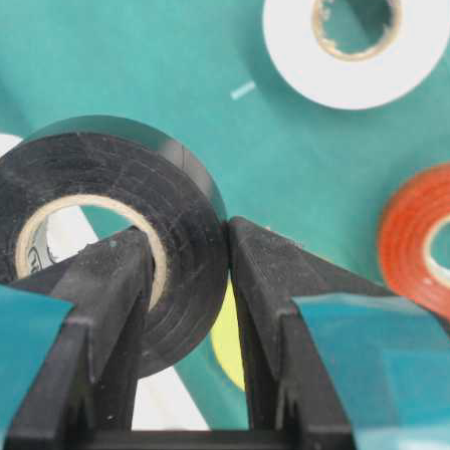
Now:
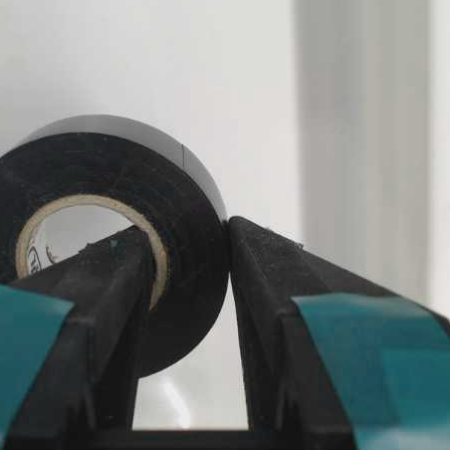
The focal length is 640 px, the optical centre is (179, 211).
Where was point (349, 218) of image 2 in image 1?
[162, 392]
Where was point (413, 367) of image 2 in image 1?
on the gripper
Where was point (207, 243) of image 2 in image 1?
moved
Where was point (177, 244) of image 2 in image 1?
moved
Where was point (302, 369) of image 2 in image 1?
on the gripper
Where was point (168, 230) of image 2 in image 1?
moved
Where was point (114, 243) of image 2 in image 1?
on the gripper
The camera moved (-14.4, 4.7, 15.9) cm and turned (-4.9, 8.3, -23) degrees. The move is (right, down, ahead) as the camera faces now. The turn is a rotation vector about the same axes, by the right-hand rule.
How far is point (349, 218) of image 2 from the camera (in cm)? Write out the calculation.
In image 1: (162, 392)
Lens distortion: small
With the camera's turn undone = (162, 392) rotated by (4.9, -8.3, 23) degrees = (13, 299)
Shift in x = 13 - 349 = -336 px
Pixels from centre = 13 - 179 = -166 px
Depth = (focal length * move right - pixels from centre * move ahead) / shift = (640 * (-14.4) - (-166) * 15.9) / (-336) = (-9216 - (-2639.4)) / (-336) = -6576.6 / (-336) = 19.6 cm
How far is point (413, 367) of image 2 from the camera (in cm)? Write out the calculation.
In image 1: it moves with the camera, so can't triangulate
Estimated depth: about 7.3 cm
